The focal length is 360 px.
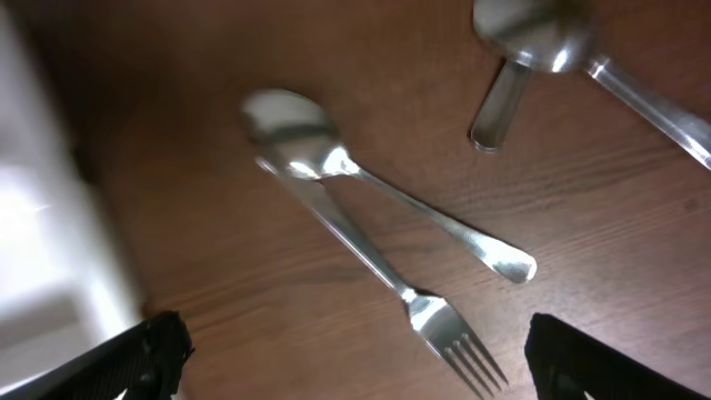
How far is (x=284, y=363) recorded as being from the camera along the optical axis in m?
0.219

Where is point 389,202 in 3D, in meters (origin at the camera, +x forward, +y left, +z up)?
(0.207, -0.021, -0.002)

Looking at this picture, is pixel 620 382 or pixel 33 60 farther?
pixel 33 60

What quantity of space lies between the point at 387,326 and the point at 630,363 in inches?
6.29

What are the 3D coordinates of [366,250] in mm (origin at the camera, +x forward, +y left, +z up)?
(211, -8, -30)

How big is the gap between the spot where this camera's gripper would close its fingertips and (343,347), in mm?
134

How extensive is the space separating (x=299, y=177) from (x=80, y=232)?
11.1 centimetres

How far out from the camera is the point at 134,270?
214 millimetres

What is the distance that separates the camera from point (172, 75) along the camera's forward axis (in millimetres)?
202

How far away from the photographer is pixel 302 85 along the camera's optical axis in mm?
202

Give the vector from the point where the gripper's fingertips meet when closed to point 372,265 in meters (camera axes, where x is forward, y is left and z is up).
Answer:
(0.117, -0.012, -0.004)

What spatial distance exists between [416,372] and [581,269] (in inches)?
4.55

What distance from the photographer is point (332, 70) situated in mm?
201

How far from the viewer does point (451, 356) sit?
216mm

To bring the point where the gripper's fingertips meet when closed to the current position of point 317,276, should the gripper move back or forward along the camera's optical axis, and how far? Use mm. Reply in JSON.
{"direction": "forward", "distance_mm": 118}

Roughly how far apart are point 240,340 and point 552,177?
20.7 cm

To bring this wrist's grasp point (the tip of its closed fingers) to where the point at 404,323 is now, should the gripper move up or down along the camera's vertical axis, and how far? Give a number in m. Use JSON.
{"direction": "down", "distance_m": 0.040}

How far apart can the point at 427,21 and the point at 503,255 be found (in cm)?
13.9

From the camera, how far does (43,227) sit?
0.691 ft

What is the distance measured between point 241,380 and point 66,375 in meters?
0.180

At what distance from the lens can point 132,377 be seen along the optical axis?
0.245ft

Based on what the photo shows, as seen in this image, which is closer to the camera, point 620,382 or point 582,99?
point 620,382

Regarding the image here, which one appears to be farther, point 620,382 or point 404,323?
point 404,323

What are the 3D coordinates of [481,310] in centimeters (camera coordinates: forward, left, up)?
(21.3, -7.7, -6.6)

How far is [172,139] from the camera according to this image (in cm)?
20.6
